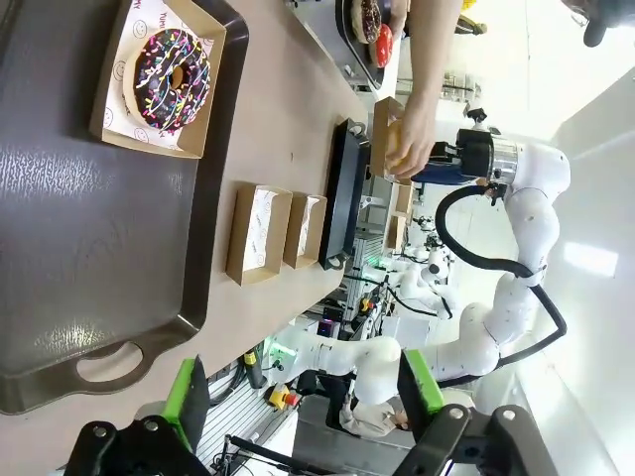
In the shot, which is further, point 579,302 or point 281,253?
point 579,302

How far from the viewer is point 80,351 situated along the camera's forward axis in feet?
0.884

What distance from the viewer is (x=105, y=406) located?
11.96 inches

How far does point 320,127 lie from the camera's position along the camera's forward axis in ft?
2.465

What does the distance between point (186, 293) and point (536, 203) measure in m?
0.559

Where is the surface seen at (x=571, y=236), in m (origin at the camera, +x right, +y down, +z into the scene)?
(2.552, -0.061, 2.953)

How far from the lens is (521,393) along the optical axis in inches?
125.34

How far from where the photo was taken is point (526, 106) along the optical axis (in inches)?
153.05

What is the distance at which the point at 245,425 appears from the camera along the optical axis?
1.006 metres

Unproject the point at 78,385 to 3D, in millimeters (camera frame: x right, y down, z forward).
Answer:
(-207, 124, 247)

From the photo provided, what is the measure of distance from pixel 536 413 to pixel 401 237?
7.412 feet

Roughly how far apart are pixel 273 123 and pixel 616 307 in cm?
278.9

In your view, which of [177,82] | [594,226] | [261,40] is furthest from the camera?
[594,226]

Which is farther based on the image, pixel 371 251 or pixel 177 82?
pixel 371 251

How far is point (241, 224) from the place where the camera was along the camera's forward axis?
48.9 centimetres

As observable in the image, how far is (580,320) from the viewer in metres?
2.461

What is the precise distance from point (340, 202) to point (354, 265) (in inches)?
62.96

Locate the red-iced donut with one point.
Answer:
(384,45)
